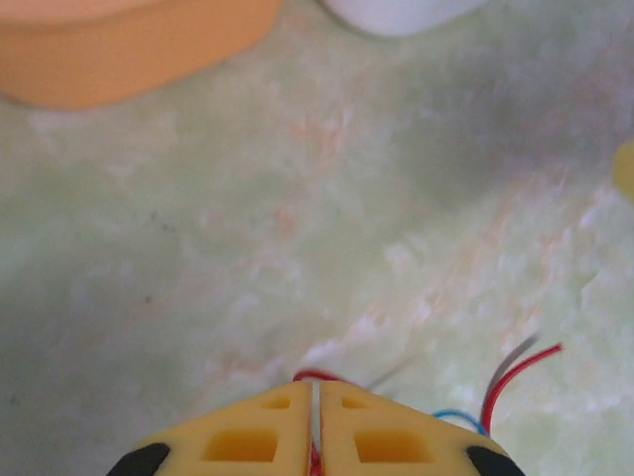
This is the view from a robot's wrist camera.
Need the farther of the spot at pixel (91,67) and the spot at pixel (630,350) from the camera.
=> the spot at pixel (630,350)
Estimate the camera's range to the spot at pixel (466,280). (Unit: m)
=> 0.208 metres
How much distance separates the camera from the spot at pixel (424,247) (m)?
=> 0.208 metres
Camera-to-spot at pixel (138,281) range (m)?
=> 0.166 metres
